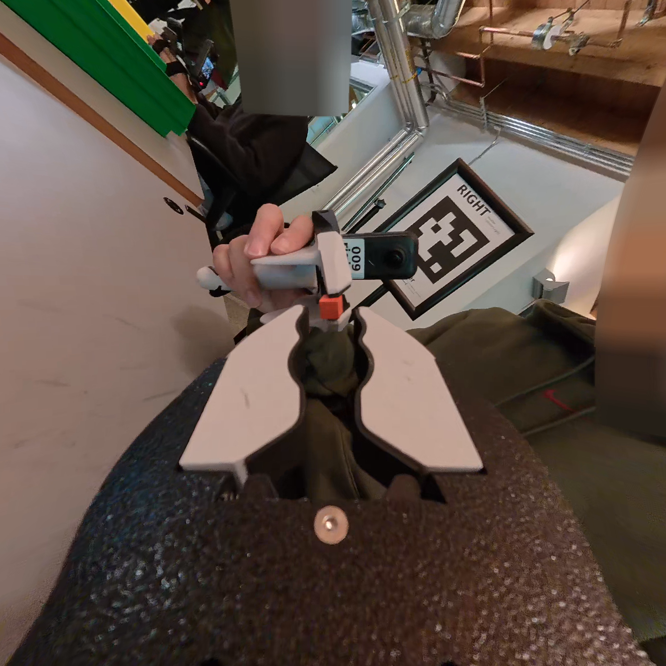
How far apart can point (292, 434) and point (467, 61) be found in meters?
4.823

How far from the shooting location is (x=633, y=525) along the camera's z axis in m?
0.231

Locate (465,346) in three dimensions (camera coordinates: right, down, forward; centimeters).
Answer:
(19.2, 2.0, 40.4)

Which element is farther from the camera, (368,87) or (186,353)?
(368,87)

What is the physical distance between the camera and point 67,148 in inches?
13.06

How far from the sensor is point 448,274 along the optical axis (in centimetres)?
66.1

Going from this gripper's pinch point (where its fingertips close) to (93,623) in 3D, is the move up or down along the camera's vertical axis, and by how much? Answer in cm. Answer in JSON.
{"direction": "down", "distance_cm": 5.1}

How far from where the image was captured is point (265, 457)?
0.065 m

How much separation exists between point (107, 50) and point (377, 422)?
0.783m

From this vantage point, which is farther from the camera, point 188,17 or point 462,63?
point 462,63

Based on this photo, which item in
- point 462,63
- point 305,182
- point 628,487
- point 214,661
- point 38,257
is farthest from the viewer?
point 462,63

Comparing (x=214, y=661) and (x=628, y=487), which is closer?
(x=214, y=661)

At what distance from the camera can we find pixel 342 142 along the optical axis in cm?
363.0

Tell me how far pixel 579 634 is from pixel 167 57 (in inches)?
47.41

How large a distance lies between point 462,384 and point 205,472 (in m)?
0.370

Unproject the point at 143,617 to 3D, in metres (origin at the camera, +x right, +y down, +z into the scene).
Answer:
(-0.027, 0.040, 0.039)

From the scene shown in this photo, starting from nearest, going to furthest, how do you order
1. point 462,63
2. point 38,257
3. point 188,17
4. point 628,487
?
point 38,257 < point 628,487 < point 188,17 < point 462,63

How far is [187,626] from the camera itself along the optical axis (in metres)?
0.039

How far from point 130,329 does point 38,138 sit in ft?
0.854

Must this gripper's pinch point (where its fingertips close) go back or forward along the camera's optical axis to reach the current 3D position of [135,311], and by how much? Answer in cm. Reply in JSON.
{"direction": "forward", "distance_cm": 10.9}

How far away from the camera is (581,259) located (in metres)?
2.393

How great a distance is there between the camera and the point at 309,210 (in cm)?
403.7

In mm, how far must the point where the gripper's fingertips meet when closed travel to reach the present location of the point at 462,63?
4758

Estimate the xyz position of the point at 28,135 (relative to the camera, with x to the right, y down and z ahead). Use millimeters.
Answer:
(-317, -206, 290)

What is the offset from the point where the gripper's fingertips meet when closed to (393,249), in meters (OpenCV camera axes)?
(0.058, -0.069, 0.123)

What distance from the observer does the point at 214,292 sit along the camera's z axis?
249 millimetres

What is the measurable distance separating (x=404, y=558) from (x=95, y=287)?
0.294 m
